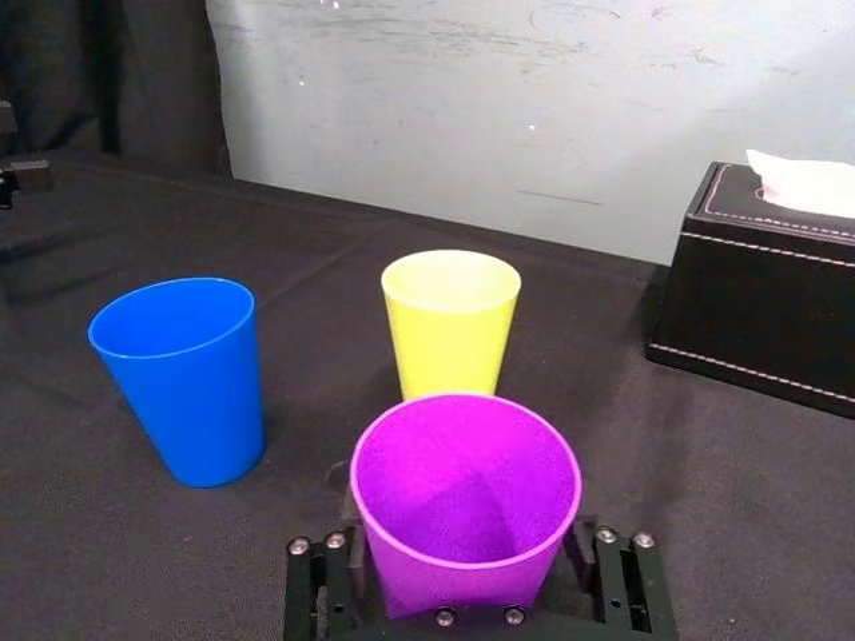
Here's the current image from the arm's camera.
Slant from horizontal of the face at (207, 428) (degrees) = 83
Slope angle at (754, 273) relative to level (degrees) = 89
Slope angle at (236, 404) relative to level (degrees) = 84
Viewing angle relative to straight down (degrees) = 58
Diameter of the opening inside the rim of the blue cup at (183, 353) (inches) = 2
